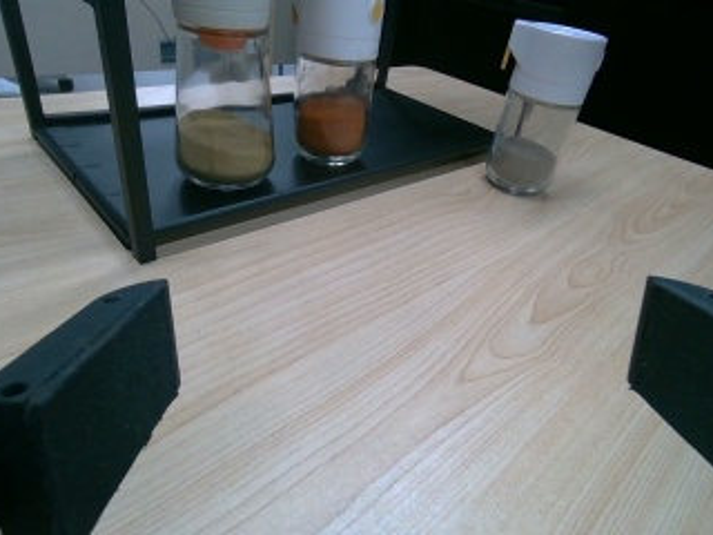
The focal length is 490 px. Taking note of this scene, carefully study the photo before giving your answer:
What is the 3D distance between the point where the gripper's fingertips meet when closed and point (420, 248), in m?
0.210

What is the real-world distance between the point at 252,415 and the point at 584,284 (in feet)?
0.755

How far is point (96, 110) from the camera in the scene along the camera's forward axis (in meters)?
0.405

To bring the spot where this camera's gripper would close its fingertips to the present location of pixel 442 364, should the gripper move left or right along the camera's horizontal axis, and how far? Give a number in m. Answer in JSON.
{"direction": "right", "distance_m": 0.032}

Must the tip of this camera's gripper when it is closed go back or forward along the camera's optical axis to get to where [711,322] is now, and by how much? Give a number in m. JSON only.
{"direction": "back", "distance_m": 0.035}

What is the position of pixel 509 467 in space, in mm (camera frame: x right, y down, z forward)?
(60, 78, 189)

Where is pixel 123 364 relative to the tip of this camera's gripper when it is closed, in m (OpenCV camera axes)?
(-0.045, 0.007, -0.039)

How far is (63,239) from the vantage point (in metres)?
0.270

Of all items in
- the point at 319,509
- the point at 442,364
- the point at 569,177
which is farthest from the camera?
the point at 569,177

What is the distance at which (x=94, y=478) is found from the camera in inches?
2.67

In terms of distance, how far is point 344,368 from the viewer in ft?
0.719

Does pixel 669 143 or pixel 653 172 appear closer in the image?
pixel 653 172

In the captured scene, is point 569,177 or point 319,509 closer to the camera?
point 319,509

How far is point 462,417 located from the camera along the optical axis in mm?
206

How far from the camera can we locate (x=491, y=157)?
42.7 centimetres

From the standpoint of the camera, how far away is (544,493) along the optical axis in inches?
7.14

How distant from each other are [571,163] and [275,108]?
0.317 m

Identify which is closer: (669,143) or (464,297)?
(464,297)

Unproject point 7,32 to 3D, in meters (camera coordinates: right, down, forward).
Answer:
(-0.234, -0.158, 0.321)

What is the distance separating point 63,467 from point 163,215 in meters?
0.250

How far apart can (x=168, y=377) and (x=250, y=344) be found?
0.135 meters

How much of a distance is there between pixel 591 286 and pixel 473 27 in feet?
2.681

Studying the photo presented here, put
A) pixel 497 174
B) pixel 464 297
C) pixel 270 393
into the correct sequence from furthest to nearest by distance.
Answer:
1. pixel 497 174
2. pixel 464 297
3. pixel 270 393

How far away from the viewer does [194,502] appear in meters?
0.159

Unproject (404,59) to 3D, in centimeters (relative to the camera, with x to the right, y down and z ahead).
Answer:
(11.2, -48.6, 112.8)

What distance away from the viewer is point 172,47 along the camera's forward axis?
4.890ft

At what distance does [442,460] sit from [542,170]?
0.297 metres
